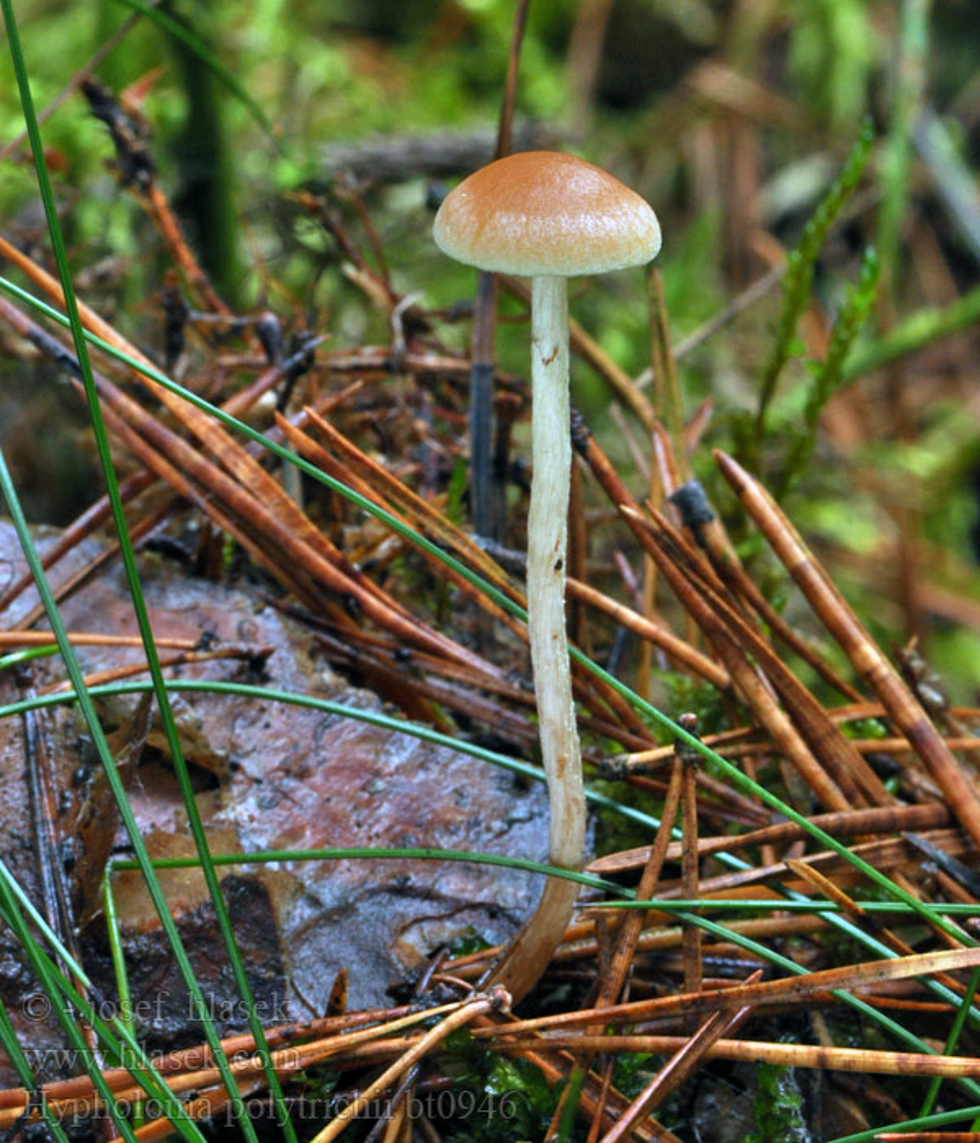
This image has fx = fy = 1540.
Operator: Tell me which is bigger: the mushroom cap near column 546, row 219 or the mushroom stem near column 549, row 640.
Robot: mushroom stem
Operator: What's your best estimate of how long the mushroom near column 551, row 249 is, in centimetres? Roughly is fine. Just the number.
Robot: 6
